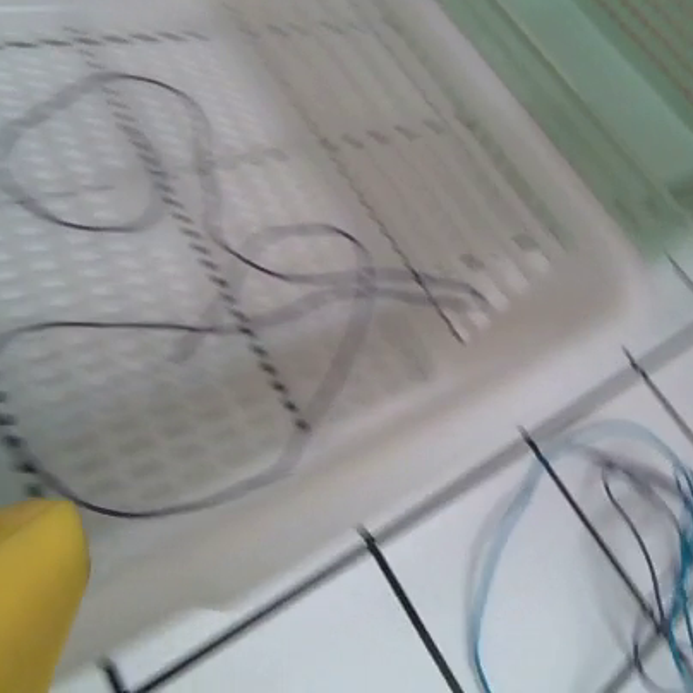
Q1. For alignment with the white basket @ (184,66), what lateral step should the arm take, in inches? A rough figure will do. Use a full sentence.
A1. Taken left-right from the claw, the white basket @ (184,66) is located 5 inches left.

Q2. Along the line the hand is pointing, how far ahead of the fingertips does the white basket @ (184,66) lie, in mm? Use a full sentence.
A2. Along the gripper's pointing direction, the white basket @ (184,66) lies ahead of the fingertips by 325 millimeters.

